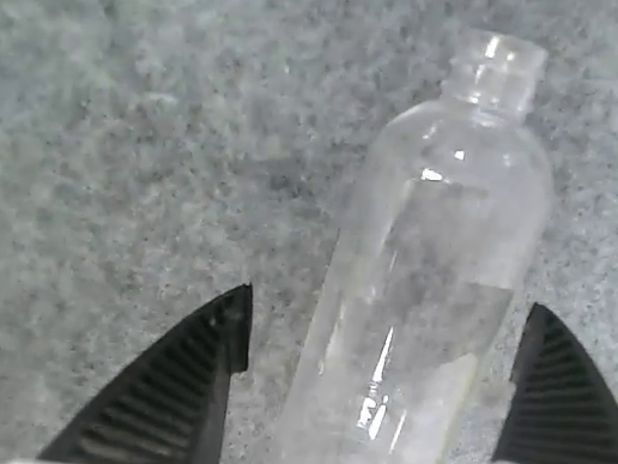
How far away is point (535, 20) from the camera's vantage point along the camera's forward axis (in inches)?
5.18

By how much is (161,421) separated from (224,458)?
68 millimetres

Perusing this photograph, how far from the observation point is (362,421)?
0.150 metres

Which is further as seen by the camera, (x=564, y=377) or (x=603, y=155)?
(x=603, y=155)

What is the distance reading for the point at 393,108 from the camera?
130 mm

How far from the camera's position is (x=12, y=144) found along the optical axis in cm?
11.8

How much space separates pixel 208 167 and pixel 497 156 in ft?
0.237

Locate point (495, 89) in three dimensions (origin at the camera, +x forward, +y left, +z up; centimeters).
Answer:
(13.2, -4.6, 3.5)

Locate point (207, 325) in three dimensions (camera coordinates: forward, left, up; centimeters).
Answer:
(11.2, 2.1, -1.9)

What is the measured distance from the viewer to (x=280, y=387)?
0.146m

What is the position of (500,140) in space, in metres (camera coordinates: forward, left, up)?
(0.136, -0.048, 0.023)

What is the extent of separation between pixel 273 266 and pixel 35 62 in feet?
0.228

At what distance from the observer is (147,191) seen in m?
0.125

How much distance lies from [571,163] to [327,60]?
71 mm

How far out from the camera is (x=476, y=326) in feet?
0.490

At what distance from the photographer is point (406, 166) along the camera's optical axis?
0.134 metres

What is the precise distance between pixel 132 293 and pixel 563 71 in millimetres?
120

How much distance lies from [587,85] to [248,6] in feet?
0.286

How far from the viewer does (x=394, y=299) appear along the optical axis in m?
0.143

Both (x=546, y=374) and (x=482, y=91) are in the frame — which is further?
(x=482, y=91)
